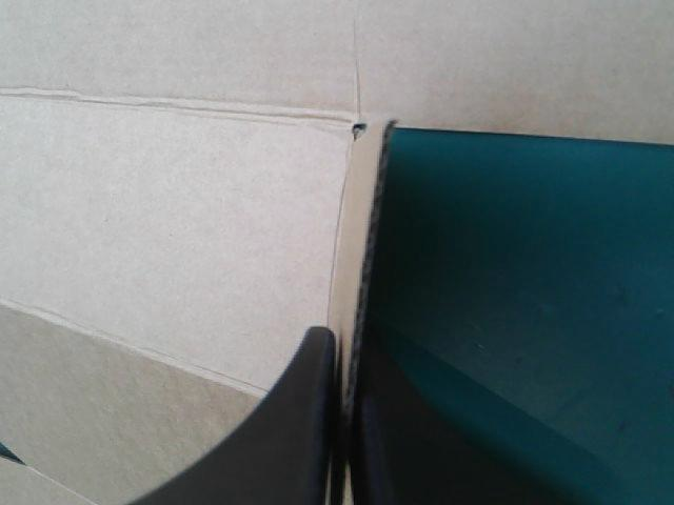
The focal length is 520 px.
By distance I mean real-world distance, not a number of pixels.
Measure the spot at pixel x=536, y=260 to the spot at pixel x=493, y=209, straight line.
It's about 0.8 inches.
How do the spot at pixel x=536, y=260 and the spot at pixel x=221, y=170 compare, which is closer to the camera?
That's the spot at pixel x=536, y=260.
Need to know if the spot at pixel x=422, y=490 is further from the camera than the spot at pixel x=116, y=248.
no
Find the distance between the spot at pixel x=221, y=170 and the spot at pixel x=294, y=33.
I'd say 2.6 inches.
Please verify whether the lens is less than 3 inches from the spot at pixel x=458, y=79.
no
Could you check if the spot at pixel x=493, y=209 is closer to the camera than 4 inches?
no
